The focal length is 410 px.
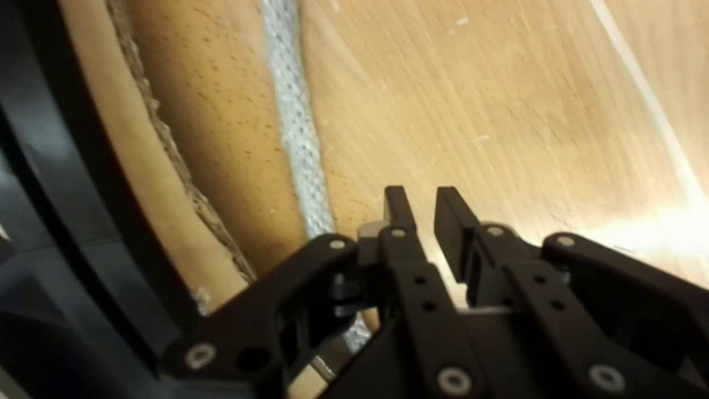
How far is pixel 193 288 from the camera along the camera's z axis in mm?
218

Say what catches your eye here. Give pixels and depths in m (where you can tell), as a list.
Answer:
- board (72, 165): 0.171 m
- rope (298, 122)

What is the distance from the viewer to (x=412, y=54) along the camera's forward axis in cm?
19.7

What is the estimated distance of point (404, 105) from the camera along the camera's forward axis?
0.209 m

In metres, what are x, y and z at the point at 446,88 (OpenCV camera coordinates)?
(0.045, -0.056, 0.202)

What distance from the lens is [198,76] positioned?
21.9cm

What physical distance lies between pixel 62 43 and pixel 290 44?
0.094 m

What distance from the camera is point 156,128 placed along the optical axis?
18.1cm

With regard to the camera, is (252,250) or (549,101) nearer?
(549,101)

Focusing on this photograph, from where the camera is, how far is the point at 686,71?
0.598 ft

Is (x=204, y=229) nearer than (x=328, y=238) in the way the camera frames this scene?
No

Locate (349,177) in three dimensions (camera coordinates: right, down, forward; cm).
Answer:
(-0.4, -1.4, 23.3)

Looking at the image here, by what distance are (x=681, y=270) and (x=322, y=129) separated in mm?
213

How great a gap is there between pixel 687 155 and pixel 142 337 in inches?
11.60

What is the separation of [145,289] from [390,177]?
5.43 inches

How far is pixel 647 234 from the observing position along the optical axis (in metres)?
0.219

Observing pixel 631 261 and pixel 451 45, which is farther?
pixel 451 45

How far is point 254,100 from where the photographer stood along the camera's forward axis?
0.721 ft
